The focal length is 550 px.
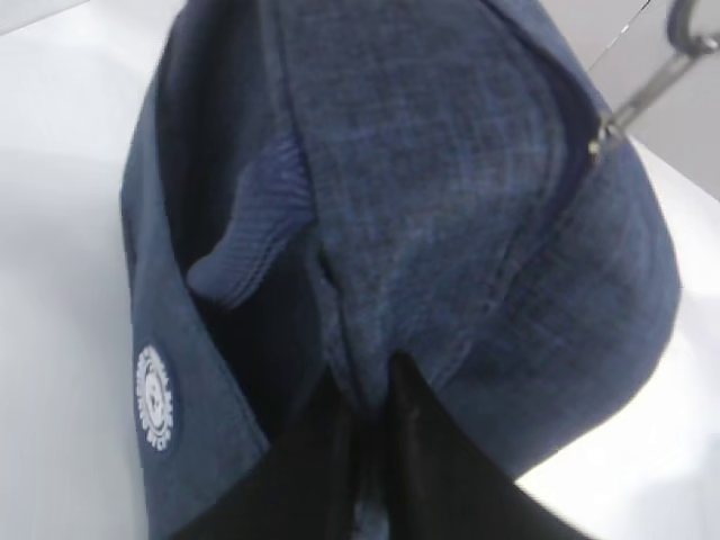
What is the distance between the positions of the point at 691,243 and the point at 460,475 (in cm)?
55.5

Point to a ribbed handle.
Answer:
[253,241]

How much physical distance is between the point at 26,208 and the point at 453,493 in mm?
280

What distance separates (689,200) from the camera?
1.918 ft

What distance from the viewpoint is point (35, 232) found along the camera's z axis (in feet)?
0.901

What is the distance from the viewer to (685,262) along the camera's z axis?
51.4cm

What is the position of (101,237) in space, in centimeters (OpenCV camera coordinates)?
(-13.3, -0.7, 28.7)

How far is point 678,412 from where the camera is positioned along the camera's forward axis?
397mm

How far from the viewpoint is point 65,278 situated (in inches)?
10.56

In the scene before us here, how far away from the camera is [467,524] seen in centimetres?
6.3

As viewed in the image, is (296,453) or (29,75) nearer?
(296,453)

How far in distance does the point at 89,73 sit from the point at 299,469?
0.338 metres

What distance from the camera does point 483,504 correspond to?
68mm

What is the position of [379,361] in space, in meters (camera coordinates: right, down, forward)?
(0.003, 0.020, 0.099)

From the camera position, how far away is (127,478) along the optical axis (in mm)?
232

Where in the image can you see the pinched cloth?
(371, 377)

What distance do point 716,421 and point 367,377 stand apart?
0.416m

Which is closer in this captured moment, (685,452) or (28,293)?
(28,293)
